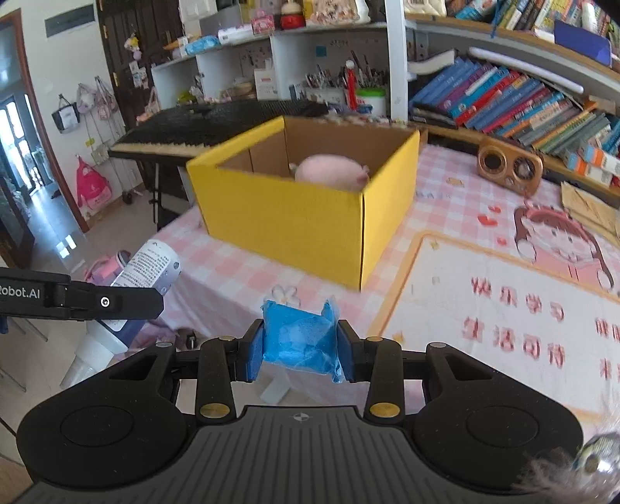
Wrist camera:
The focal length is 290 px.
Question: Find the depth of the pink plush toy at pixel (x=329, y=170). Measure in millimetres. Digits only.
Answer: 390

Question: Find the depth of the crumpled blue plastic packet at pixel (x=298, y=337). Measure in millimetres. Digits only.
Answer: 132

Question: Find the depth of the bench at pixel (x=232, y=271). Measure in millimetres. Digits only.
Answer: 353

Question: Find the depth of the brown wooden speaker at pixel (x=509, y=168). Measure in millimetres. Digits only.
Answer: 418

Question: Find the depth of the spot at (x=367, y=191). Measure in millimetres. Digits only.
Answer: 234

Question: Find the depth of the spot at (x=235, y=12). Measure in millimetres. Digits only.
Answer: 861

